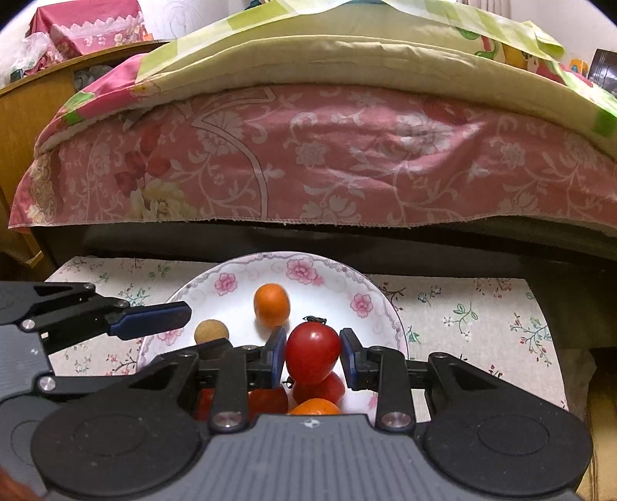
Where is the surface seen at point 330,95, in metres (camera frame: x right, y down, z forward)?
(0.013, -0.129, 0.189)

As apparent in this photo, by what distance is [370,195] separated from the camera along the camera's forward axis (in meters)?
0.197

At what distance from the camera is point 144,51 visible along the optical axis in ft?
2.293

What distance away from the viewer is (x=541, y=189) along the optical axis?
16.6 cm

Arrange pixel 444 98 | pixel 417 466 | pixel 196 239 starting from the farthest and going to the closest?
1. pixel 196 239
2. pixel 444 98
3. pixel 417 466

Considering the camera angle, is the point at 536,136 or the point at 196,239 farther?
the point at 196,239

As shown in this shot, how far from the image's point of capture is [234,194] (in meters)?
0.223

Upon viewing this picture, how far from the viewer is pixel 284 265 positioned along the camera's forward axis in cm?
22.8

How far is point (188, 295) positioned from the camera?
20.7 centimetres

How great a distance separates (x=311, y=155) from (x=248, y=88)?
8.4 cm

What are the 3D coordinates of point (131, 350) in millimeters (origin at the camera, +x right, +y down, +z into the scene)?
(-153, 70, 202)

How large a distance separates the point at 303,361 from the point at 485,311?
0.166 m

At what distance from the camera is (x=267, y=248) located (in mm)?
244

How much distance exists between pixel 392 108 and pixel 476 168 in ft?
0.242

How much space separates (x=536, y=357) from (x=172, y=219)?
334 mm

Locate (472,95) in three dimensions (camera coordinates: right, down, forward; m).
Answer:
(0.120, -0.129, 0.164)

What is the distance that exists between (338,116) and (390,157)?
0.047m

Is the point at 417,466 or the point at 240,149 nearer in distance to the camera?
the point at 417,466

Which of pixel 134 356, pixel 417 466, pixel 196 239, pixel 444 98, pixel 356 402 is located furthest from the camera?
pixel 196 239

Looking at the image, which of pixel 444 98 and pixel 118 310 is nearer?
pixel 118 310

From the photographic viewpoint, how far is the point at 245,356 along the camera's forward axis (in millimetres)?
92

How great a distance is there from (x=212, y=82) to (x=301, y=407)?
0.239m

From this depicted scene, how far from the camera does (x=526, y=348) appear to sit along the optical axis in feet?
0.568
